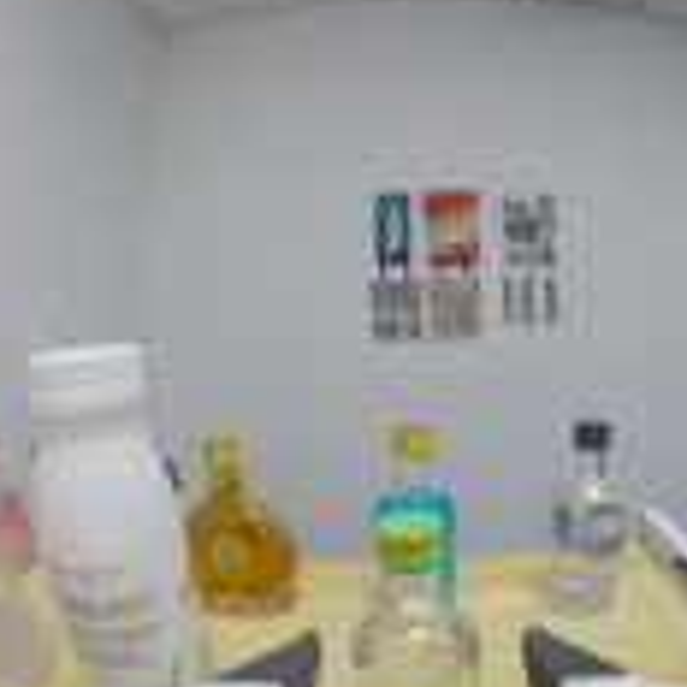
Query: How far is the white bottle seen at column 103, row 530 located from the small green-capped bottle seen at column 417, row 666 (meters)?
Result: ~0.095 meters
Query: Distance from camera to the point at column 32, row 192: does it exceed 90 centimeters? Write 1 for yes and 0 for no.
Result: 1
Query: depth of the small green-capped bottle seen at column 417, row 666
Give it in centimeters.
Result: It's about 12.0 centimeters away.
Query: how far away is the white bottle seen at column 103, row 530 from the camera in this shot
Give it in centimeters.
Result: Close to 12.9 centimeters.
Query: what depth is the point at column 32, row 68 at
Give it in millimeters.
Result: I'd estimate 1179 millimeters.
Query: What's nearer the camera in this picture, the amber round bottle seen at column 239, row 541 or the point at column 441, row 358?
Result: the amber round bottle seen at column 239, row 541
